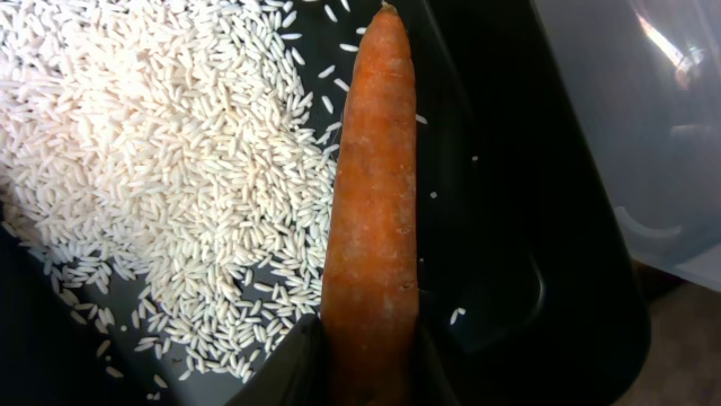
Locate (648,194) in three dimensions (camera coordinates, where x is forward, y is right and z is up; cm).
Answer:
(15.0, 11.8, 0.4)

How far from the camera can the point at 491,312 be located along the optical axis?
14.7 cm

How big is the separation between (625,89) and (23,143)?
22.2cm

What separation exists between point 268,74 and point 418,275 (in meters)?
0.092

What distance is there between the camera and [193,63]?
4.88 inches

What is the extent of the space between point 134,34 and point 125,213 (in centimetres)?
6.1

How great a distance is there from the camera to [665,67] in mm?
145

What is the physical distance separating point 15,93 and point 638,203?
23.4 centimetres

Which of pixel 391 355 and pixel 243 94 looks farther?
pixel 243 94

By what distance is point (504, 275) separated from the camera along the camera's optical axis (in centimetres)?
14.6

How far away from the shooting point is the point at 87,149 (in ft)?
0.405

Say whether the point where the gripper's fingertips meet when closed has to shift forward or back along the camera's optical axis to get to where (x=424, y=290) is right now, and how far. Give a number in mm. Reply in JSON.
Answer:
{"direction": "forward", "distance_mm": 48}

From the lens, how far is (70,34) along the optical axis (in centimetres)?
11.9

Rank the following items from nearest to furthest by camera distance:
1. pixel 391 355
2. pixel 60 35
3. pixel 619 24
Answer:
1. pixel 391 355
2. pixel 60 35
3. pixel 619 24

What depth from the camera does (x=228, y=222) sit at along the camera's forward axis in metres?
0.132

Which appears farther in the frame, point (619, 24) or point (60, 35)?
point (619, 24)

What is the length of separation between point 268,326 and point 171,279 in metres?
0.039

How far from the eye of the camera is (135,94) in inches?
4.86

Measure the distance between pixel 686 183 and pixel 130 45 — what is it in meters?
0.220

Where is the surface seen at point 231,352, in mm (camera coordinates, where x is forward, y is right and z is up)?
(139, -50, -57)

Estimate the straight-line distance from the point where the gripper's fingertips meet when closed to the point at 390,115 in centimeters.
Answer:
5.8

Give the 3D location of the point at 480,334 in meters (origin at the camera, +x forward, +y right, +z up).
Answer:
(0.148, 0.047, -0.053)

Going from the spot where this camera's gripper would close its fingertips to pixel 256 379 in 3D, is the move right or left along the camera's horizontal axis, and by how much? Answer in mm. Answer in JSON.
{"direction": "left", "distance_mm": 17}

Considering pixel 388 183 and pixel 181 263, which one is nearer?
pixel 388 183

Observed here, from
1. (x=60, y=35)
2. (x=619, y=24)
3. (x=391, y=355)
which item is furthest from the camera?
(x=619, y=24)

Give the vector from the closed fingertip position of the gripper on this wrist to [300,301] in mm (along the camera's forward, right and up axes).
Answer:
(43, -23, -3)

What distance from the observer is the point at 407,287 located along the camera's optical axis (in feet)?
0.285
